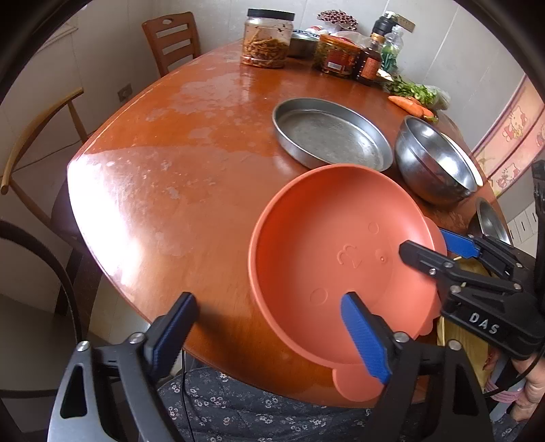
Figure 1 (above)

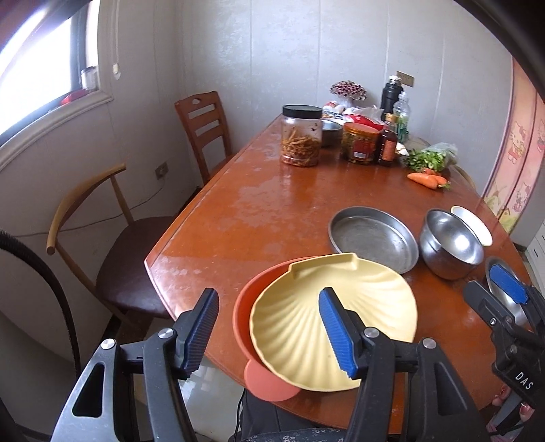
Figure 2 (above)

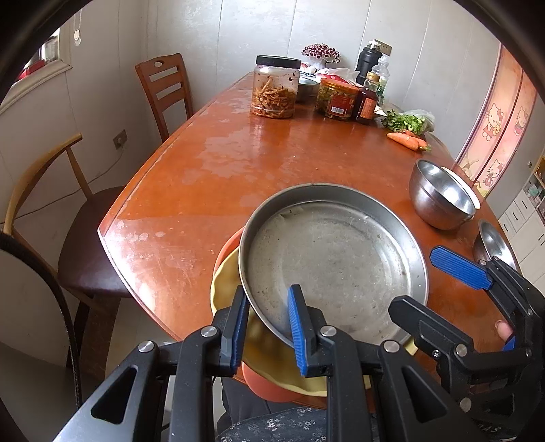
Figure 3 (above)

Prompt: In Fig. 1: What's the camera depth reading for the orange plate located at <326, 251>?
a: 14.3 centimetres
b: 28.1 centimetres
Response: a: 14.3 centimetres

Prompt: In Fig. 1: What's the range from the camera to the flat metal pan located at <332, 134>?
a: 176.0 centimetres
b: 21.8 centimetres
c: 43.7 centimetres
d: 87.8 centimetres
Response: b: 21.8 centimetres

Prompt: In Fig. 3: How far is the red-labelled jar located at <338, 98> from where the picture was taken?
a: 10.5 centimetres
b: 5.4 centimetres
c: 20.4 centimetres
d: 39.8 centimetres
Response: d: 39.8 centimetres

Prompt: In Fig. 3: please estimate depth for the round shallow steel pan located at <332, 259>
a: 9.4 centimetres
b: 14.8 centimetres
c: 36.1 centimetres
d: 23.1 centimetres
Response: b: 14.8 centimetres

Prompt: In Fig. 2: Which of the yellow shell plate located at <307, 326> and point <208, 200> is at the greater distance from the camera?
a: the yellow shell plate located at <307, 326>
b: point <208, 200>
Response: b: point <208, 200>

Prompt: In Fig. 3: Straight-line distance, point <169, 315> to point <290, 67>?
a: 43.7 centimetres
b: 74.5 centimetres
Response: a: 43.7 centimetres

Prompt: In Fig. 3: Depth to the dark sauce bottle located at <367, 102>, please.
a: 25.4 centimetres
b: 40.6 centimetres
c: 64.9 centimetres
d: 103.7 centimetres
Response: b: 40.6 centimetres

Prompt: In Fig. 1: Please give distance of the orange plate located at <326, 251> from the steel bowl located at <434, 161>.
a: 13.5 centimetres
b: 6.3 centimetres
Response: a: 13.5 centimetres

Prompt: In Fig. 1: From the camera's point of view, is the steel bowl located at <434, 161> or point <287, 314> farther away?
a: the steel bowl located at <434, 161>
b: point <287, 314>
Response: a: the steel bowl located at <434, 161>

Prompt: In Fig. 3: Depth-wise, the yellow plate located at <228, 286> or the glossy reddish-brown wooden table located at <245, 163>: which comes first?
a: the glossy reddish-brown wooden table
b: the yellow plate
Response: b: the yellow plate

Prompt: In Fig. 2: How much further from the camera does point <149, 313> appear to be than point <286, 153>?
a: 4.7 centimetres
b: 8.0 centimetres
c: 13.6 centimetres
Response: b: 8.0 centimetres

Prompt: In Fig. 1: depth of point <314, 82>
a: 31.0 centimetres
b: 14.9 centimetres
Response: a: 31.0 centimetres

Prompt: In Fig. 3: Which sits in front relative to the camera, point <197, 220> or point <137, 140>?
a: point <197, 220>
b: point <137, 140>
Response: a: point <197, 220>

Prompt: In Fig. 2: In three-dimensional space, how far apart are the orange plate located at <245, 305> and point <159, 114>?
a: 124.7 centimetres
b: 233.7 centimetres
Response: a: 124.7 centimetres

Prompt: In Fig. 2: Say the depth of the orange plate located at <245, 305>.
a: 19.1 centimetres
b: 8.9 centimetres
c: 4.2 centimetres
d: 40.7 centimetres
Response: a: 19.1 centimetres

